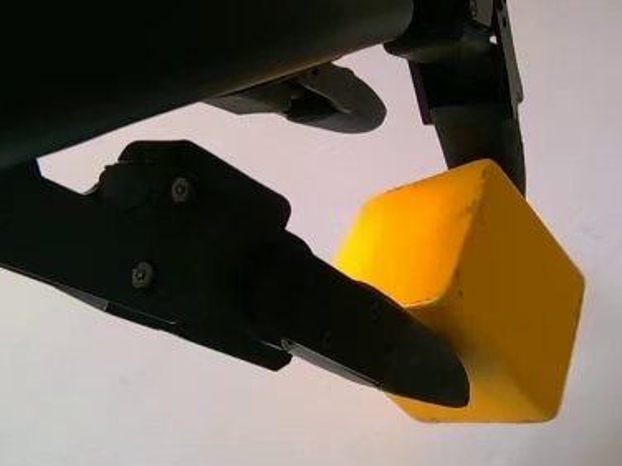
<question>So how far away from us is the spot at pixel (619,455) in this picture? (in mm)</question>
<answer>216 mm</answer>
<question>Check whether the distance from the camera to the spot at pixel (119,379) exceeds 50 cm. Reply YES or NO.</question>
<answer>NO</answer>
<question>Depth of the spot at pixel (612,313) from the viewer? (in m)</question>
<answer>0.264 m</answer>
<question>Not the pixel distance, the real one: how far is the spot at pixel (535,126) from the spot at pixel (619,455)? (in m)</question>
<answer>0.210 m</answer>
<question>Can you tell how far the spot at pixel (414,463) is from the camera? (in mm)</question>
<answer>216 mm</answer>
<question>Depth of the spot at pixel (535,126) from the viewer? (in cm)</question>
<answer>37.2 cm</answer>
